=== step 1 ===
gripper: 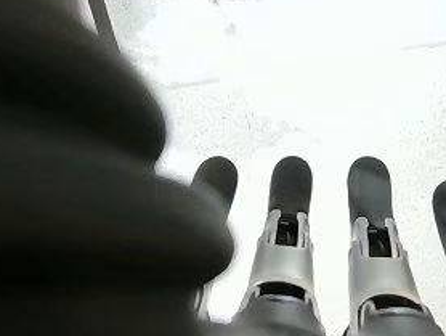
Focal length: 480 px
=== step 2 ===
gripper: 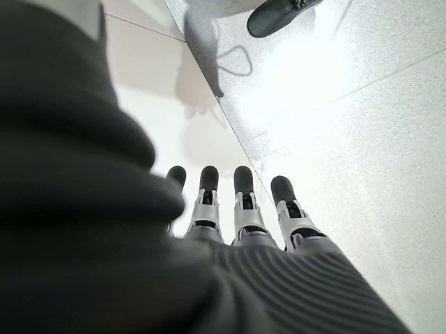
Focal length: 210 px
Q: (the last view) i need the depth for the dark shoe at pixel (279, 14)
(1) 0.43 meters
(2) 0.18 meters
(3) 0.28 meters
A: 1
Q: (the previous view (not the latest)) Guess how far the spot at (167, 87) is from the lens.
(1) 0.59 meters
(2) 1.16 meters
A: 1
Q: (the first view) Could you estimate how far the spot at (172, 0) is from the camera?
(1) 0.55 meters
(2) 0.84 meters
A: 1
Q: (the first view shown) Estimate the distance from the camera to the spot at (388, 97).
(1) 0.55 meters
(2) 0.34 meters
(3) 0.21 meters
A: 1
